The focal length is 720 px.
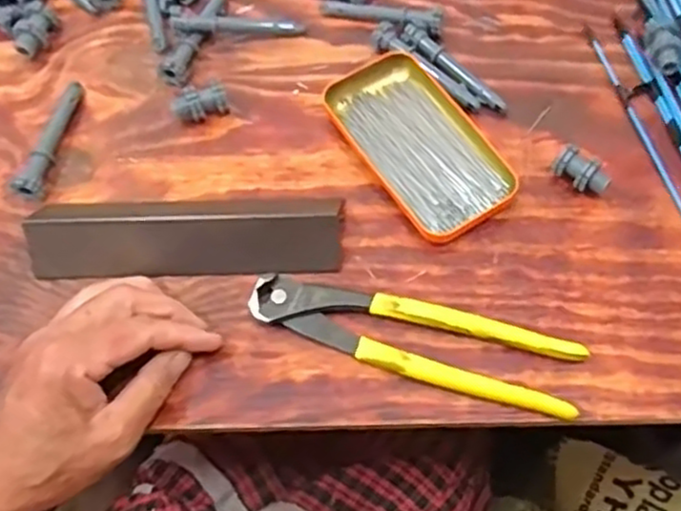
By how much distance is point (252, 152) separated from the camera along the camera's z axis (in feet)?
1.70

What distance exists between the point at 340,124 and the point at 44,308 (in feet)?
0.74

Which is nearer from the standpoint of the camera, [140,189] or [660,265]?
[660,265]

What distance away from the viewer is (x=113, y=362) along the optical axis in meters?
0.40

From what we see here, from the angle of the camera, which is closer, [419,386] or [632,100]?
[419,386]

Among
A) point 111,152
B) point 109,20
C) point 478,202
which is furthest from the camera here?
point 109,20

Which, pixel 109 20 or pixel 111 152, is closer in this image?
pixel 111 152

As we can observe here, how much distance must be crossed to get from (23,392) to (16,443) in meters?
0.03

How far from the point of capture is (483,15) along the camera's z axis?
56.1 centimetres

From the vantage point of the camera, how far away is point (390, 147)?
50.1 cm

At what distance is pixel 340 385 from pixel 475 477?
300 millimetres

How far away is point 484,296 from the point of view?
1.480 feet

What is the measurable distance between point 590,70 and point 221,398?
1.163 feet

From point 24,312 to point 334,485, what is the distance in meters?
0.30

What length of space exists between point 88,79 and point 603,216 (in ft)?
1.27

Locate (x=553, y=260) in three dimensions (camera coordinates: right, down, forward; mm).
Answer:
(141, 3, 457)

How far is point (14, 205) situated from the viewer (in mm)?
512

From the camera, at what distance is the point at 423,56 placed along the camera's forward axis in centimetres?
52.9

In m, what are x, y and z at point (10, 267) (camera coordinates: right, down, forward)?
(-0.208, 0.008, 0.492)

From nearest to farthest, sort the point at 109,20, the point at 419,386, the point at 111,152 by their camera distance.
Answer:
1. the point at 419,386
2. the point at 111,152
3. the point at 109,20

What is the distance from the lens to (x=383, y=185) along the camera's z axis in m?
0.49

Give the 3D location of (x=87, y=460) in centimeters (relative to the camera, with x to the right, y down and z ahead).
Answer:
(-13.1, 10.8, 39.4)

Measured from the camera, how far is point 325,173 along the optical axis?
0.50m
